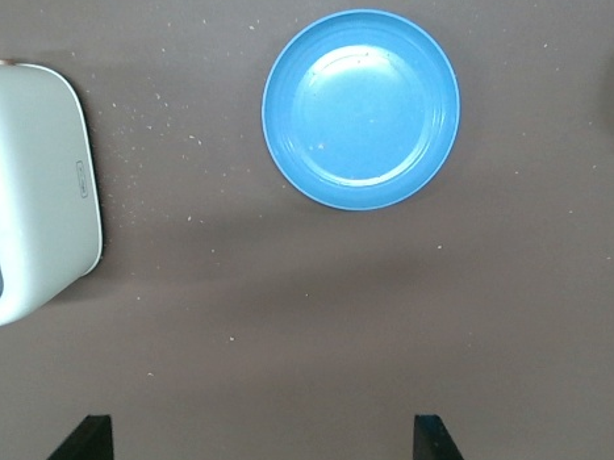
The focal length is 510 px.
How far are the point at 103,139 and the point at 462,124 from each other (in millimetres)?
385

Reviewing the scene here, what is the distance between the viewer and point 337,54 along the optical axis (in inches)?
20.22

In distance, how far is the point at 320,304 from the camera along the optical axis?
59.8 cm

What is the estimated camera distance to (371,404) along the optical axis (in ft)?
2.077

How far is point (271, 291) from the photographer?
0.594 meters

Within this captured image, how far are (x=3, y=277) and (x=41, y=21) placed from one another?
0.897 ft

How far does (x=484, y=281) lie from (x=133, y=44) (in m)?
0.464

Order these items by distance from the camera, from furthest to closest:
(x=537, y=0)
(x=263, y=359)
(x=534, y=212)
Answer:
(x=263, y=359) > (x=534, y=212) > (x=537, y=0)

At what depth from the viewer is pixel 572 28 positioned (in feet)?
1.694

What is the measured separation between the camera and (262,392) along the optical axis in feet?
2.067

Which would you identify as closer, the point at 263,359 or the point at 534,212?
the point at 534,212

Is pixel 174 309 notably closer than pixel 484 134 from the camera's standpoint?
No

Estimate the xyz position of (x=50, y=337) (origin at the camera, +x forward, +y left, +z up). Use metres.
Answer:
(0.611, 0.313, -0.131)

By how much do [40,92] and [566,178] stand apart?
0.540 meters

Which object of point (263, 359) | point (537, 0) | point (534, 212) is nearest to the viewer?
point (537, 0)

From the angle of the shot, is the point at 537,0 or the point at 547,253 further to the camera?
the point at 547,253

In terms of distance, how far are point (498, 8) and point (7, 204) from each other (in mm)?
490

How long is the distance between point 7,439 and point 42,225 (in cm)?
38.6

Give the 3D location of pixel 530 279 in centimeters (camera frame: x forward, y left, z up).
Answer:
(58.8, -25.7, -5.7)

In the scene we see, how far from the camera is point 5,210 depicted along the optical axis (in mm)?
404

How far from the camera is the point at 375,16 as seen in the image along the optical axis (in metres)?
0.495

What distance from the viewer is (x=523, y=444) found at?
0.647 meters

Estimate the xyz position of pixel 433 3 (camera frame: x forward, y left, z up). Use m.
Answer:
(0.511, -0.126, 0.227)
